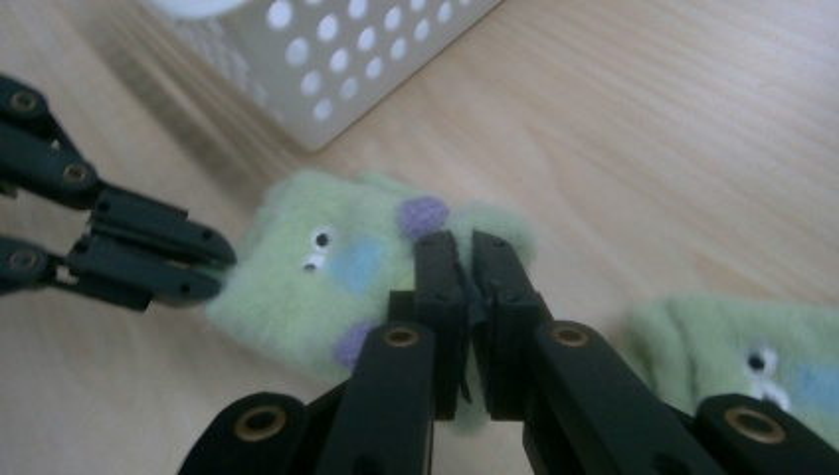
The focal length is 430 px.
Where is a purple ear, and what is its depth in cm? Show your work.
Location: (424, 212)
Opposite edges: (401, 225), (444, 205)
Size in the image = √((444 − 401)² + (225 − 205)²) = 47 px
Physical size ≈ 1.2 cm
Distance = focal length × physical size / size in the image = 430 × 1.2 / 47 = 11.0 cm
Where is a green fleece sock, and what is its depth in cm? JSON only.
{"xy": [707, 345], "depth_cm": 11.7}
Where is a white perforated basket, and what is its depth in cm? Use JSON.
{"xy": [315, 54], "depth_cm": 16.0}
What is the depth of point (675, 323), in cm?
12.4
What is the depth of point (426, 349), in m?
0.07
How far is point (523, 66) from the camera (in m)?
0.20
